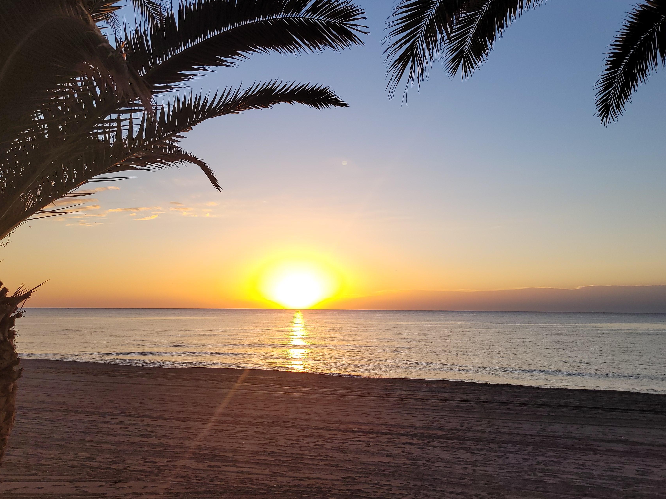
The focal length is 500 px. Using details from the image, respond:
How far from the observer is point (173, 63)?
415 centimetres

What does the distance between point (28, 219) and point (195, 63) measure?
1.89 metres

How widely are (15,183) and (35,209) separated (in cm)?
30

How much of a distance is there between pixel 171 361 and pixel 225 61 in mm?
22264

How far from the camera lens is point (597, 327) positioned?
80.4 meters

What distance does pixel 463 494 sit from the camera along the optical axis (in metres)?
5.24

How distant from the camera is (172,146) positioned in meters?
4.92

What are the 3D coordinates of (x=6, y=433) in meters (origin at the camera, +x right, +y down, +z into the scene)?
(-2.32, 1.31, 3.48)

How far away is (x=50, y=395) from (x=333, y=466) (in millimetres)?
7732

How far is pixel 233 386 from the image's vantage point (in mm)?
12204

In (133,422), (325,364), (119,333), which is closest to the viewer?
(133,422)

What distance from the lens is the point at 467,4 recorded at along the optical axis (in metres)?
4.67

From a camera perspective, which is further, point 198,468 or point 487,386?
point 487,386

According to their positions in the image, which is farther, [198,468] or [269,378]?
[269,378]

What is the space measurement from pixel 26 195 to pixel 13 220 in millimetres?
216

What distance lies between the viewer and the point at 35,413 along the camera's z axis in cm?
888

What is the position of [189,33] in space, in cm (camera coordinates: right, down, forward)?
(-121, -183, 411)

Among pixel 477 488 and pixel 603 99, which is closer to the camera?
pixel 477 488

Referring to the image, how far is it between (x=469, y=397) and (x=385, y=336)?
44.6 meters

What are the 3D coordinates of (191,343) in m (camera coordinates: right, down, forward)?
(-11.18, 7.41, 38.89)

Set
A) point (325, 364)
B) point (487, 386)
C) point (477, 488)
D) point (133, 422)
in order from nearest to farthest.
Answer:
point (477, 488) < point (133, 422) < point (487, 386) < point (325, 364)

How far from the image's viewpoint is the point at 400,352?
34.4 metres

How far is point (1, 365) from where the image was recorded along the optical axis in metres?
3.33
